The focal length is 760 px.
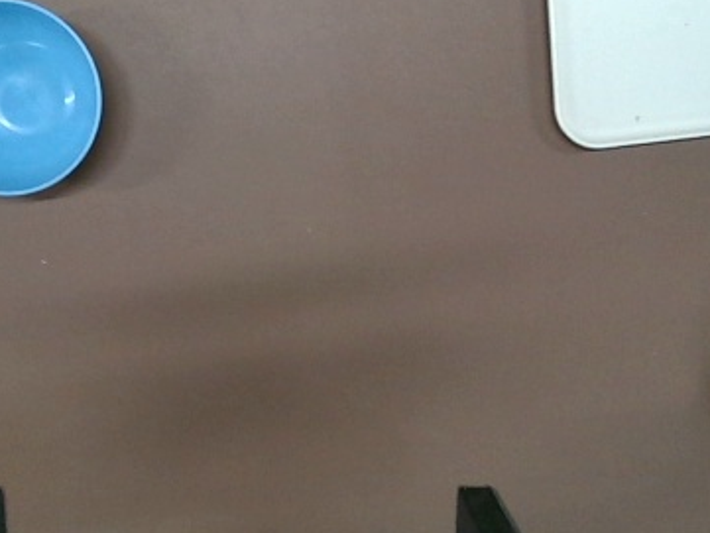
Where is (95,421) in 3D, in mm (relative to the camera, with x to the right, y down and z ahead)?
(-205, 123, 593)

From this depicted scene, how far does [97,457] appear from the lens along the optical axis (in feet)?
1.96

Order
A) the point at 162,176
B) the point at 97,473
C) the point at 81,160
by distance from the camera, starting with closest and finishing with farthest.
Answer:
the point at 81,160 → the point at 162,176 → the point at 97,473

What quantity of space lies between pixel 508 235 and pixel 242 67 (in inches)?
9.46

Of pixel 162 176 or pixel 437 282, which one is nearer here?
pixel 162 176

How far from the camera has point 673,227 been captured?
2.023 feet

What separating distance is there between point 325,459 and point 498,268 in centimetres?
20.4

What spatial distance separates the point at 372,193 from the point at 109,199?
200 millimetres

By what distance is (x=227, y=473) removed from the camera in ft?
2.01

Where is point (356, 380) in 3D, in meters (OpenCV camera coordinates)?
(0.000, 0.089, 0.611)

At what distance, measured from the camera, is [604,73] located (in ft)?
1.92

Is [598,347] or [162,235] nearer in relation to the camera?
[162,235]

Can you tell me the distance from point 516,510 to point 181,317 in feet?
1.03

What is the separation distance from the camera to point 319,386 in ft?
2.00

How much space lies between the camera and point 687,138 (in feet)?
1.98

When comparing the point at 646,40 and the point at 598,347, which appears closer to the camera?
the point at 646,40

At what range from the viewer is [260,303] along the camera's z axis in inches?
23.24

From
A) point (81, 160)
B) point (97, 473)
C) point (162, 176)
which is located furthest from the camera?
point (97, 473)

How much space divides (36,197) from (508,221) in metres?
0.36

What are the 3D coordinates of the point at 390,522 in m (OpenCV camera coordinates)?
(0.027, 0.206, 0.636)

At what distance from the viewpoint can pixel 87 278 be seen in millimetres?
571

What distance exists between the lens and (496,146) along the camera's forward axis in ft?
1.93
